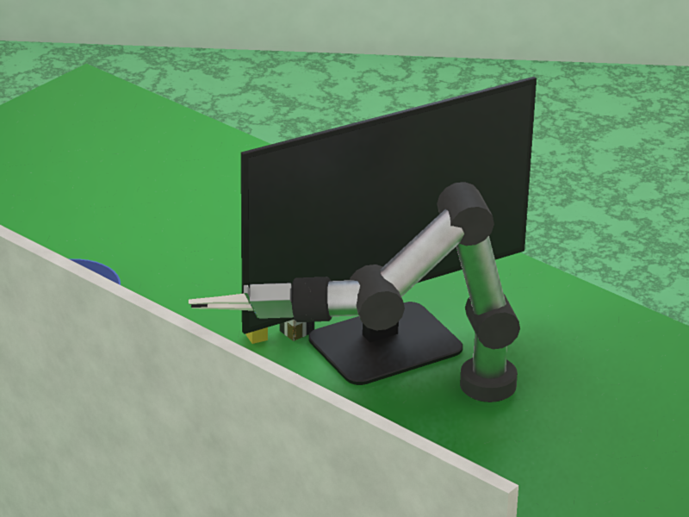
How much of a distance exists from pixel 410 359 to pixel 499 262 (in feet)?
1.178

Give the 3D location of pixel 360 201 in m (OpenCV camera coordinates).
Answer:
(0.025, -0.091, 3.658)

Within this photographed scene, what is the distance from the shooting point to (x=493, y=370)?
369.9cm

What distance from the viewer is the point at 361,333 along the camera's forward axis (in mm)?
3853

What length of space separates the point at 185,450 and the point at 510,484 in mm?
547

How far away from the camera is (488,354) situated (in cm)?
368.1

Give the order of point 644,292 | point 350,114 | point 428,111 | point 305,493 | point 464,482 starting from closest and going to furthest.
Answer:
point 464,482
point 305,493
point 428,111
point 644,292
point 350,114

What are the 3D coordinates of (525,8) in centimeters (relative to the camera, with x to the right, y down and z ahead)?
(48.8, -67.4, 622.6)

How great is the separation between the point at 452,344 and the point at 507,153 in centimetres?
33.1

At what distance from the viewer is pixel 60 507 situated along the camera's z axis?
332.7 cm

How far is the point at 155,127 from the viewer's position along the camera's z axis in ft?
14.630

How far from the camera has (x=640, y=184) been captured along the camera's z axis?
5.749 m

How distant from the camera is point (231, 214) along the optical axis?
4188 mm

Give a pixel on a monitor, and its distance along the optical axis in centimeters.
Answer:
(380, 208), 368.6 centimeters

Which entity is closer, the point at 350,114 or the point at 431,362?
the point at 431,362

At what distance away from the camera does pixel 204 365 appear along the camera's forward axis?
2.969m

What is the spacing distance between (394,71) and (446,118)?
258.6cm

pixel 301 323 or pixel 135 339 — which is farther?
pixel 301 323
